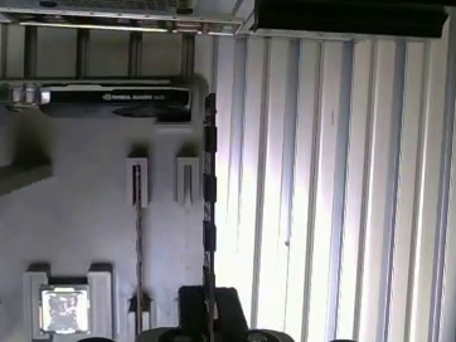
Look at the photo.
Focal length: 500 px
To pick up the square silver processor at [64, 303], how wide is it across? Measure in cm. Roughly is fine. about 4 centimetres
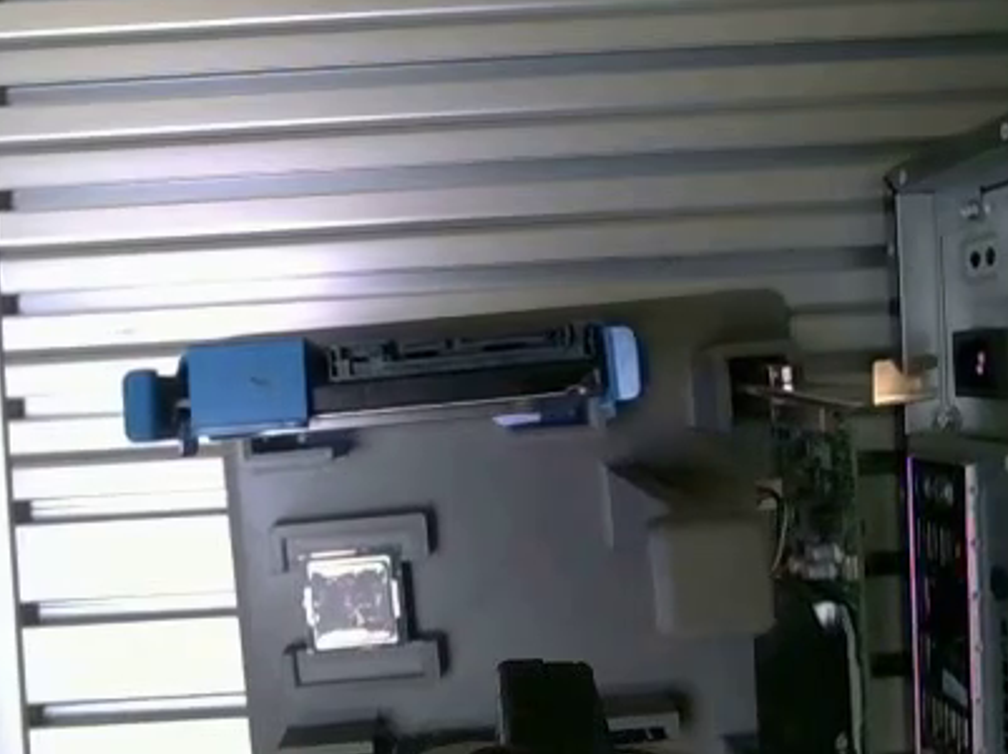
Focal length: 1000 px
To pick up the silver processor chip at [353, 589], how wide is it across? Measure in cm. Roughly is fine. about 3 centimetres
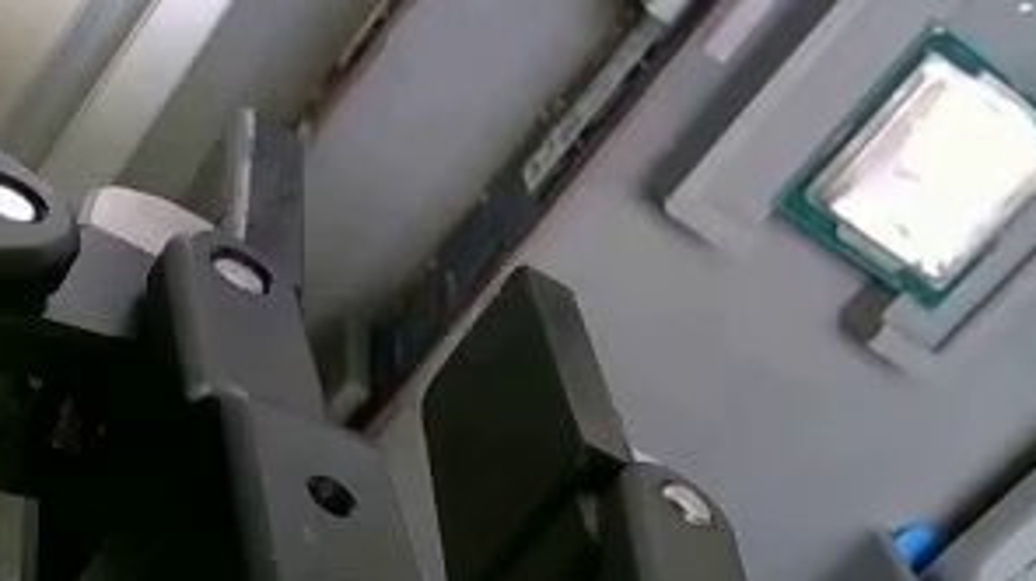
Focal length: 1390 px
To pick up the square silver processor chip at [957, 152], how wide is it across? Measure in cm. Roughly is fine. about 3 centimetres
